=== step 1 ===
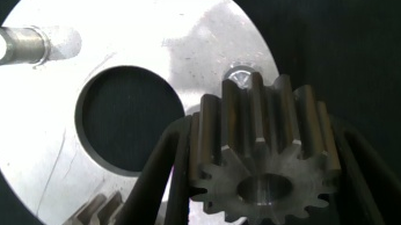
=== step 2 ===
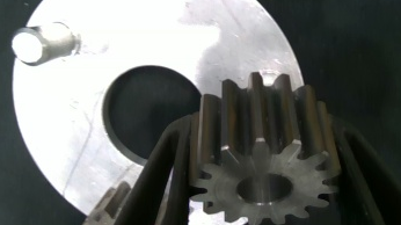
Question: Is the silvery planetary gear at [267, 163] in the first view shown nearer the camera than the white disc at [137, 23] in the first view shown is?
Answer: Yes.

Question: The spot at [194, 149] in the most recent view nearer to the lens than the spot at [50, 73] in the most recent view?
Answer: Yes.

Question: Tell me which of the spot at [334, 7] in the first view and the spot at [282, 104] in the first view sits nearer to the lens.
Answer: The spot at [282, 104] in the first view is closest.

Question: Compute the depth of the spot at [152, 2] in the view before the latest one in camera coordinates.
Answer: Approximately 16.4 cm.

